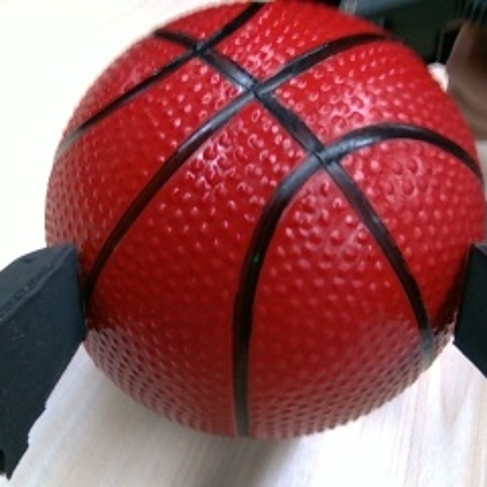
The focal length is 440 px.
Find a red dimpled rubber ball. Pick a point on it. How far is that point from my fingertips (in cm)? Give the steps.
Where the fingertips would meet: pixel (270, 272), depth ~ 11.4 cm
Red dimpled rubber ball: pixel (266, 195), depth ~ 7.7 cm
Ahead = object depth - fingertip depth = 7.7 - 11.4 = -3.7 cm
Right of the fingertips ~ -0.4 cm
Down from the fingertips ~ -1.6 cm
Distance = sqrt(ahead**2 + right**2 + down**2) = sqrt((-3.7)**2 + (-0.4)**2 + (-1.6)**2) = 4.1 cm
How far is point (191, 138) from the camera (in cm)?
7.9
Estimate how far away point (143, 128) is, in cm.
8.3
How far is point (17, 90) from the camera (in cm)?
25.6
